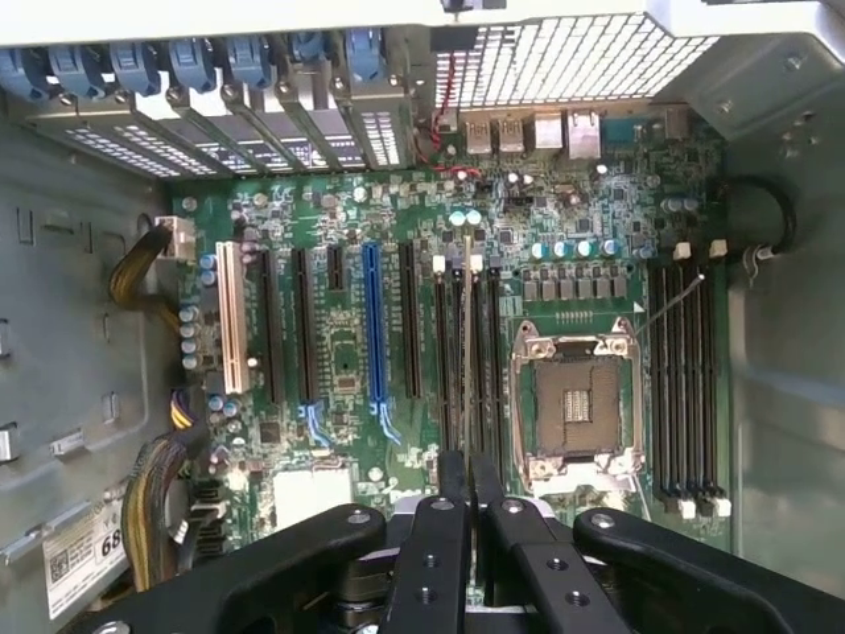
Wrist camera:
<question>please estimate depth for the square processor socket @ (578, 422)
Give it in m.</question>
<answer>0.304</answer>
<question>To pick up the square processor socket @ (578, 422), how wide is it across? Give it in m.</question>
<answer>0.047</answer>
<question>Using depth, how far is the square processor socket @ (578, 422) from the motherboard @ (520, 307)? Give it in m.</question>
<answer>0.076</answer>
